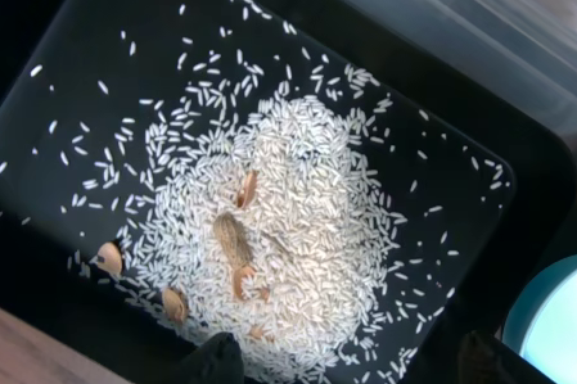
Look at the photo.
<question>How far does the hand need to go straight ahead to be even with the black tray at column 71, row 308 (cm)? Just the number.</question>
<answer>8.1</answer>
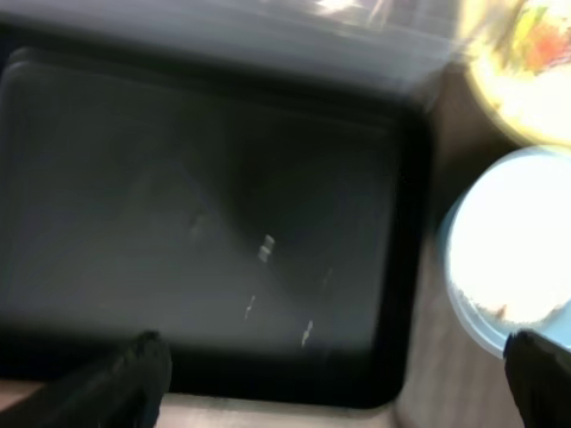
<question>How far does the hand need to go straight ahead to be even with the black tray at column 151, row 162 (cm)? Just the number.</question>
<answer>15.5</answer>
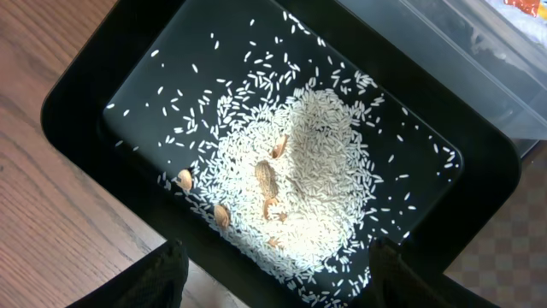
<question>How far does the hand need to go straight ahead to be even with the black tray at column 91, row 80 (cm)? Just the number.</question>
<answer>12.7</answer>
